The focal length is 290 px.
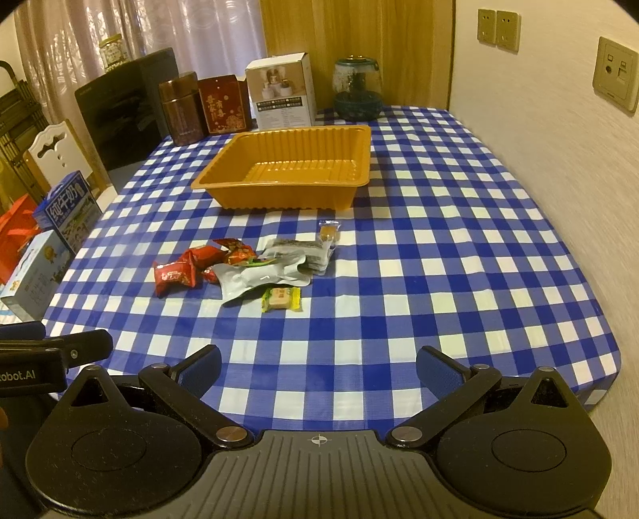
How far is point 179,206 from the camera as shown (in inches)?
19.80

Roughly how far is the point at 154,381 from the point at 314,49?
0.827 meters

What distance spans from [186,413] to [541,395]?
0.098m

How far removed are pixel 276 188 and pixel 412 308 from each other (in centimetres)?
24.9

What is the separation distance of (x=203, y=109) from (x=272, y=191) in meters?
0.445

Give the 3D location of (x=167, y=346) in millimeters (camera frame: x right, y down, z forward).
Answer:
(-178, 81, 312)

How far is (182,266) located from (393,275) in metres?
0.269

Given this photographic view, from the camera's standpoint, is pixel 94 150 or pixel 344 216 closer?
pixel 344 216

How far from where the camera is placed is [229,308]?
1.129ft

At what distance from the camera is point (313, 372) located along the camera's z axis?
0.282 metres

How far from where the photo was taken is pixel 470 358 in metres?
0.271

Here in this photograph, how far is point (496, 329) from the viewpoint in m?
0.288

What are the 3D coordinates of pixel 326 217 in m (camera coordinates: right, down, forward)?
(0.011, -0.088, 0.437)

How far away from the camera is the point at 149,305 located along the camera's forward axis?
35.4 centimetres

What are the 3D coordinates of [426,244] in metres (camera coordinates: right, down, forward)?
(0.145, -0.043, 0.384)

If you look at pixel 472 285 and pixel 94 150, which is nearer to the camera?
pixel 472 285

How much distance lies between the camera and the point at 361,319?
317 millimetres

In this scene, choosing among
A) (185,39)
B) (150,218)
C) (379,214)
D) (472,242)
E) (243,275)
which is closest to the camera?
(243,275)

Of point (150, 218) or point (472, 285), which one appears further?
point (150, 218)

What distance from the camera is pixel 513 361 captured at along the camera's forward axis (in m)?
0.260

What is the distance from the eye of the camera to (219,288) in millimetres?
367

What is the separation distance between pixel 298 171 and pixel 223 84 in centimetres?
34.1

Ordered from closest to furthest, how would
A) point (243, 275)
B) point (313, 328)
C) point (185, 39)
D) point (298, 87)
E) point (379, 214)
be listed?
point (313, 328) → point (243, 275) → point (379, 214) → point (298, 87) → point (185, 39)
